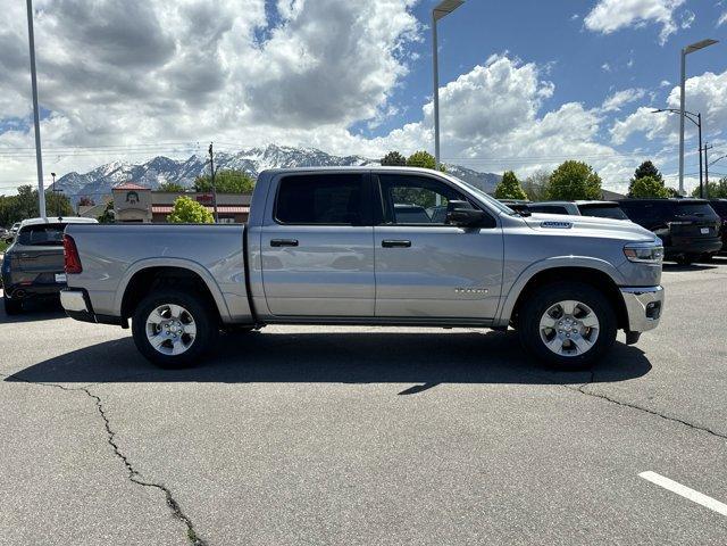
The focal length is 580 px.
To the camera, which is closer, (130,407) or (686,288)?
(130,407)

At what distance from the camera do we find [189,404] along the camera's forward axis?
4.73 meters

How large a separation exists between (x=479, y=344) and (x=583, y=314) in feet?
5.23

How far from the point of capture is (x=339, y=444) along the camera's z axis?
3.85 metres

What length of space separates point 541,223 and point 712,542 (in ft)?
11.0

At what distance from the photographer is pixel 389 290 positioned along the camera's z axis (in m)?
5.55

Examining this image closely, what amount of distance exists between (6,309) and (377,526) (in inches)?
369

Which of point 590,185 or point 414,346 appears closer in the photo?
point 414,346

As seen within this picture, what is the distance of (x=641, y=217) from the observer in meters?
15.3

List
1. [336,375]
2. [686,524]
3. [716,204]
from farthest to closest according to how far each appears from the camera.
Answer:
[716,204]
[336,375]
[686,524]

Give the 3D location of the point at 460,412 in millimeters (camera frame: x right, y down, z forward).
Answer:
(746, 1069, 4426)

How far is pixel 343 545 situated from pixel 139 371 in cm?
383

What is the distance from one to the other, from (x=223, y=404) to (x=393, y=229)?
7.32 ft

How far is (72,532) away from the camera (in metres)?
2.82

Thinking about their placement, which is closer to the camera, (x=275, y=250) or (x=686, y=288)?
(x=275, y=250)

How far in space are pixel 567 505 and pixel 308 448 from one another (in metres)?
1.62

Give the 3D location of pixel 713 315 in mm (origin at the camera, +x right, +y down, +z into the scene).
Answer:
(5078, 617, 8352)

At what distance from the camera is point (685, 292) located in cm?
1067

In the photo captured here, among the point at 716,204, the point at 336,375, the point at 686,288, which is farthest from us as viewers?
the point at 716,204

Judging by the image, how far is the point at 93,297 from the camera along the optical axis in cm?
586

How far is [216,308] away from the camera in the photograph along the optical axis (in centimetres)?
600

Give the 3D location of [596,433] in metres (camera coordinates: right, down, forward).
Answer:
(1.61, 1.11, 3.96)

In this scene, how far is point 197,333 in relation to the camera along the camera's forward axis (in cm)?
580
